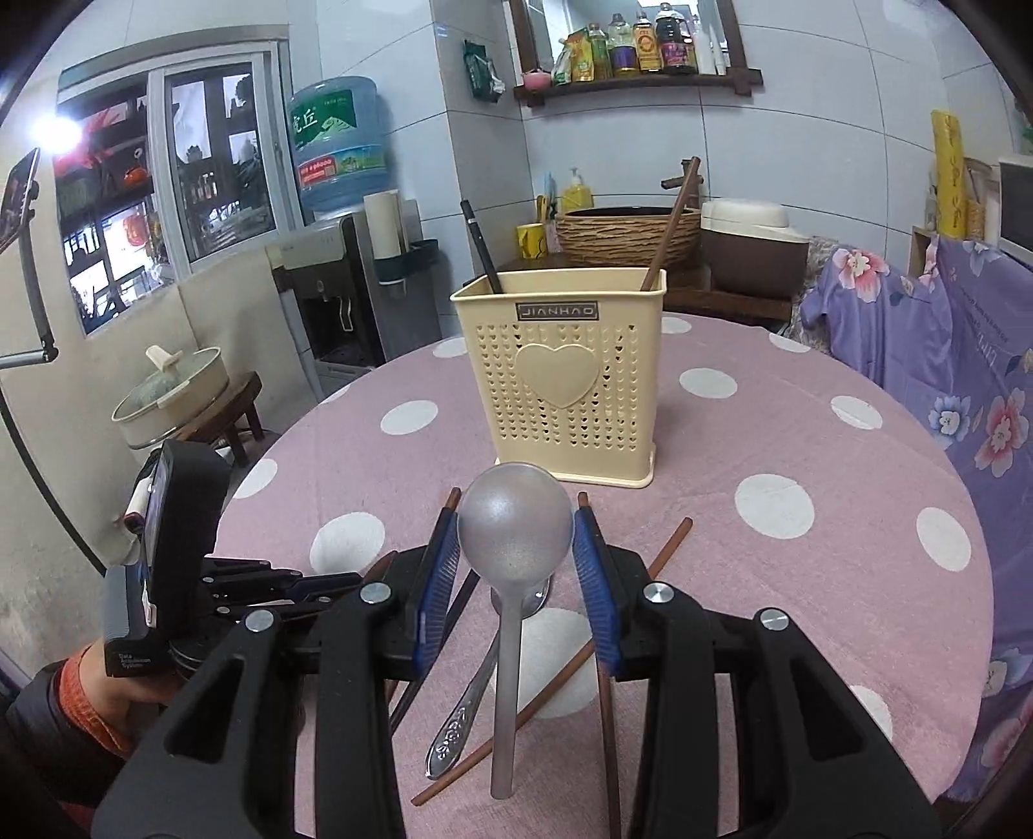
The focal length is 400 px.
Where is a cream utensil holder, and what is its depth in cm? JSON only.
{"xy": [565, 350], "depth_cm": 25.4}
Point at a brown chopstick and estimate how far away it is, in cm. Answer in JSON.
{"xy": [679, 534], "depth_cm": 24.8}
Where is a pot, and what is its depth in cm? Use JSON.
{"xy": [184, 386], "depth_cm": 50.9}
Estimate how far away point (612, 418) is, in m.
0.275
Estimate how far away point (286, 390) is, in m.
1.092
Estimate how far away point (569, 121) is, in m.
1.007
